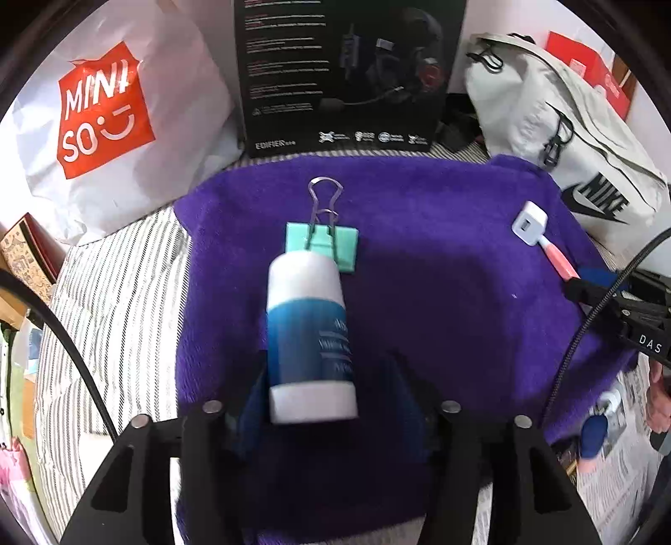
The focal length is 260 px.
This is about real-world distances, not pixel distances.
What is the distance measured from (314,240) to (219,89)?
0.165m

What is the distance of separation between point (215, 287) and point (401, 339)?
3.93 inches

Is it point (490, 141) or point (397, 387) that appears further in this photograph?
point (490, 141)

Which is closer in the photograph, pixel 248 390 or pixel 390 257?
pixel 248 390

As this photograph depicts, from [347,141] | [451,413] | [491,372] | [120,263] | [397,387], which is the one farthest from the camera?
[347,141]

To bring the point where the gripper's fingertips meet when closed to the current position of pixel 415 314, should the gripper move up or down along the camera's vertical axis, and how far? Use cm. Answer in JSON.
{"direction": "up", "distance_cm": 2.2}

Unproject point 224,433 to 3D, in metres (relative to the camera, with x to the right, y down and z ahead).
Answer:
(-0.033, 0.044, 0.066)

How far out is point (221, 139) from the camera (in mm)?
196

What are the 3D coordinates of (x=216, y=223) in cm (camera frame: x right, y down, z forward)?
(-6.8, -4.0, 13.7)

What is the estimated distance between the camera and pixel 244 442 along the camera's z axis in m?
0.068

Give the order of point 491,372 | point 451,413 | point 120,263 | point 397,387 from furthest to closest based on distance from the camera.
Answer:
point 120,263, point 491,372, point 397,387, point 451,413

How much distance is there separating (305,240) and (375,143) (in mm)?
175

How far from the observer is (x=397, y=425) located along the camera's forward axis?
0.358 feet

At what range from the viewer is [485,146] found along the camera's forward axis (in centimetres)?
30.0

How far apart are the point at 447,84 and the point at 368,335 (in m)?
0.263

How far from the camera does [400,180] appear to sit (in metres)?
0.183

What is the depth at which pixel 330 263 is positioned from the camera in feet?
0.402

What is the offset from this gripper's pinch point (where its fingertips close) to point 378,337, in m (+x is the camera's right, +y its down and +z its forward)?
(0.025, -0.010, 0.003)

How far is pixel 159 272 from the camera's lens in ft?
0.523

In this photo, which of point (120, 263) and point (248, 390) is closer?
point (248, 390)

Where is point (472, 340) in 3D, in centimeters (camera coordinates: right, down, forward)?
(8.3, 2.9, 13.4)

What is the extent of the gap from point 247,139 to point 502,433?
0.283 meters

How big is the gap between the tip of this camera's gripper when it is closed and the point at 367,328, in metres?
0.025

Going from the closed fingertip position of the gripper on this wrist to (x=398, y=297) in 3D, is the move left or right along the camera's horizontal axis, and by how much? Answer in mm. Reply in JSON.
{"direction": "right", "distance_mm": 40}

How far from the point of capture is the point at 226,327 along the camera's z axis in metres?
0.113

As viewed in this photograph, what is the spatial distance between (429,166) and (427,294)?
0.359 ft

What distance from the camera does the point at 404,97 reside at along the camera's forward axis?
0.197m
